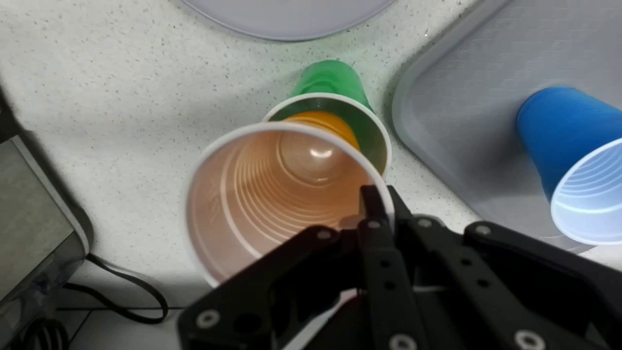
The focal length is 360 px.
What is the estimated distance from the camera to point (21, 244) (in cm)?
38.2

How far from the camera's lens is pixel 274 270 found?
0.102m

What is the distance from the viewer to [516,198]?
0.386 metres

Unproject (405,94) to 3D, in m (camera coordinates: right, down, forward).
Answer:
(0.084, -0.074, 0.325)

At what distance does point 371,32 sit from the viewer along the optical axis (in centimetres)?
30.5

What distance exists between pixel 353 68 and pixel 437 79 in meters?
0.076

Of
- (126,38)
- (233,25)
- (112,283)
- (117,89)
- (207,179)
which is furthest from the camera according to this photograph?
(112,283)

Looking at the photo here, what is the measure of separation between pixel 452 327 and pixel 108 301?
0.650 metres

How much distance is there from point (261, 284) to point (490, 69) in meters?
0.301

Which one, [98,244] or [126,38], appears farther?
[98,244]

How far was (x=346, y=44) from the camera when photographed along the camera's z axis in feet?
1.027

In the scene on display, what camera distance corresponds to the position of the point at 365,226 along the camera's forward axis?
0.128 meters

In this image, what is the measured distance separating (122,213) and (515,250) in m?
0.477

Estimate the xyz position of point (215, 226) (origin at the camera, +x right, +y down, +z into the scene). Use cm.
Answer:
(-4.8, 2.5, 17.4)

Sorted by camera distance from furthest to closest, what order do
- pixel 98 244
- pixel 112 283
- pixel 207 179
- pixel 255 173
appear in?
pixel 112 283
pixel 98 244
pixel 255 173
pixel 207 179

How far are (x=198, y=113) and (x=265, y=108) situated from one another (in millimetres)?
72

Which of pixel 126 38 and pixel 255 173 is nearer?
pixel 255 173

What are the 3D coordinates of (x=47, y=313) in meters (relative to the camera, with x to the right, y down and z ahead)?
(-0.426, 0.222, 0.573)

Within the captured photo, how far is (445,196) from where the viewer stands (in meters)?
0.395

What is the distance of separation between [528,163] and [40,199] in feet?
1.747

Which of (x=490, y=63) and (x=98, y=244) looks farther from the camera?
(x=98, y=244)

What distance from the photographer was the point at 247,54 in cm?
32.6

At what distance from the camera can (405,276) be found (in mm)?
93
